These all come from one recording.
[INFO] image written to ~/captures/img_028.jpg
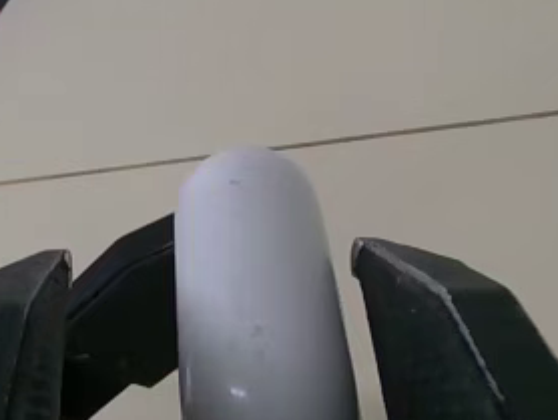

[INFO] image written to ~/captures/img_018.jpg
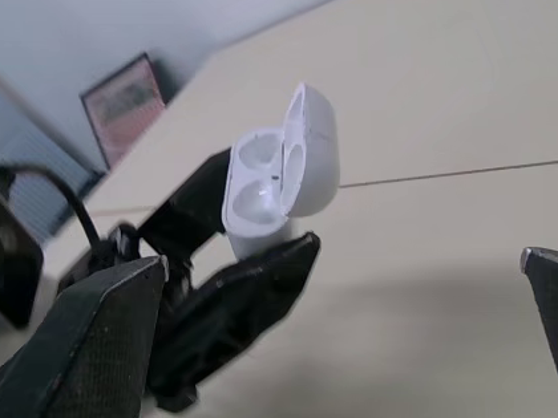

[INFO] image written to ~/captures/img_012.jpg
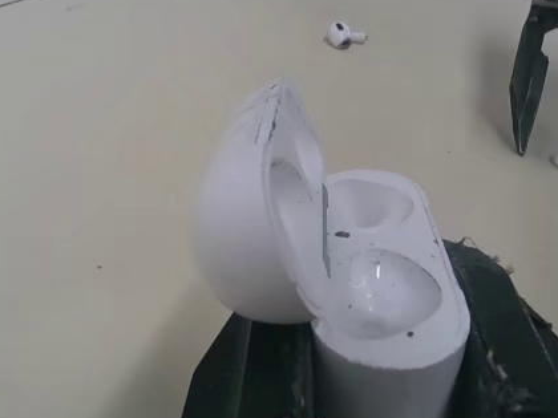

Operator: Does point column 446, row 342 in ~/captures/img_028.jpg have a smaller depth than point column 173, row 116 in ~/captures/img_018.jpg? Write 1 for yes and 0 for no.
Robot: 1
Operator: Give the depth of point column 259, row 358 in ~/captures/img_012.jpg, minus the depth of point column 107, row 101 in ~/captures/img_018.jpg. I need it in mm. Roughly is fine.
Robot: -1105 mm
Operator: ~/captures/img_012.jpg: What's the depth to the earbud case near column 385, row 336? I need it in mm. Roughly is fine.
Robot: Roughly 62 mm
